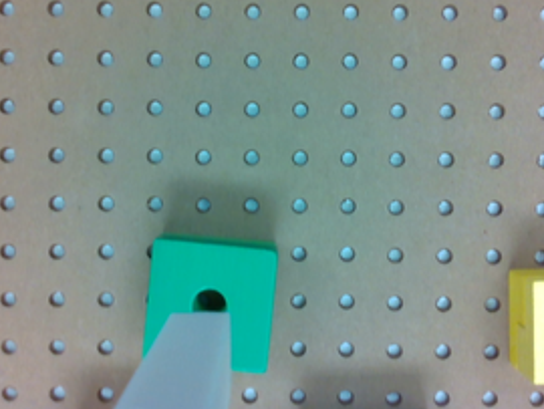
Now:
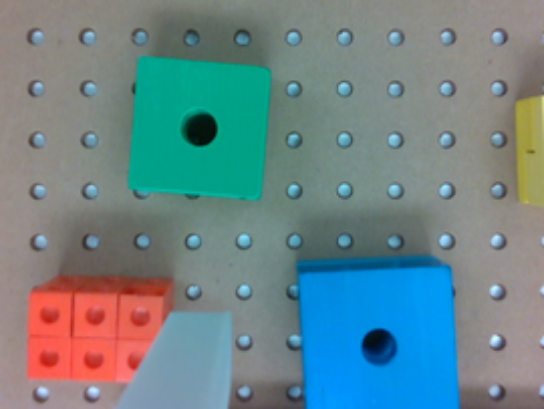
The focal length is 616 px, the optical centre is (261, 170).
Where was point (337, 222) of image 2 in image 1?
[338, 379]
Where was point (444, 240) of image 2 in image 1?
[439, 397]
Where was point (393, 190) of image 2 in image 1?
[392, 349]
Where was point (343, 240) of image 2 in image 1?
[344, 396]
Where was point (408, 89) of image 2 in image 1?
[407, 256]
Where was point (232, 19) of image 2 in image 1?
[242, 188]
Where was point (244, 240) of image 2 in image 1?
[250, 394]
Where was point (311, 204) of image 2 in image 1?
[314, 362]
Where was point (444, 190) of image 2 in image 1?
[440, 350]
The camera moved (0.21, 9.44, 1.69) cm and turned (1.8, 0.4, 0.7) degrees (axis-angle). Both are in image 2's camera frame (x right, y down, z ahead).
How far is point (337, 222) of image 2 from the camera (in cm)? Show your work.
In image 1: (338, 379)
Lens distortion: small
With the camera's turn undone = (338, 379) rotated by (-1.8, -0.4, -0.7) degrees = (337, 400)
Disparity in y = 400 - 222 = 178 px
Pixels from centre = 400 - 170 = 230 px
Depth = (focal length · move down - pixels from centre · move ahead) / disparity = (616 · 9.44 - 230 · 1.69) / 178 = (5815.04 - 388.7) / 178 = 5426.34 / 178 = 30.5 cm
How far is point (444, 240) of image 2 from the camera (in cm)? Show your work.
In image 1: (439, 397)
Lens distortion: small
With the camera's turn undone = (439, 397) rotated by (-1.8, -0.4, -0.7) degrees = (439, 417)
Disparity in y = 417 - 240 = 177 px
Pixels from centre = 417 - 170 = 247 px
Depth = (focal length · move down - pixels from centre · move ahead) / disparity = (616 · 9.44 - 247 · 1.69) / 177 = (5815.04 - 417.43) / 177 = 5397.61 / 177 = 30.5 cm
